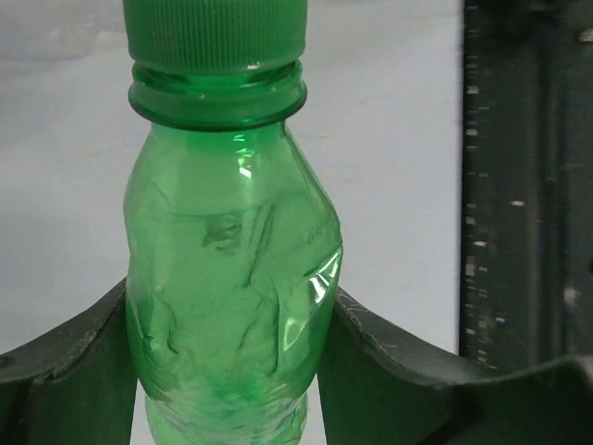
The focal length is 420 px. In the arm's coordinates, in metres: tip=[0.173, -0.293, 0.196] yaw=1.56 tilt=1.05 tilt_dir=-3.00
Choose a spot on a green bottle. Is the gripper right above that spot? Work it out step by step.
Green bottle: pixel (233, 241)
Spot straight below the gripper: (232, 281)
Gap right in the picture ~ 0.019 m
Gap up in the picture ~ 0.006 m
Picture right, in the arm's axes = (cos(yaw), sin(yaw)) = (cos(1.56), sin(1.56)) = (0.011, 1.000)
Picture up, in the arm's axes = (-sin(yaw), cos(yaw)) = (-1.000, 0.011)
Move = gap right * picture right + gap up * picture up = 0.019 * (0.011, 1.000) + 0.006 * (-1.000, 0.011) = (-0.006, 0.019) m
New position = tip + move = (0.173, -0.293) + (-0.006, 0.019) = (0.167, -0.274) m
Distance to move = sqrt((-0.006)**2 + 0.019**2) = 0.01992 m
Lined up (within 0.02 m)? 0.01992 < 0.02, so yes
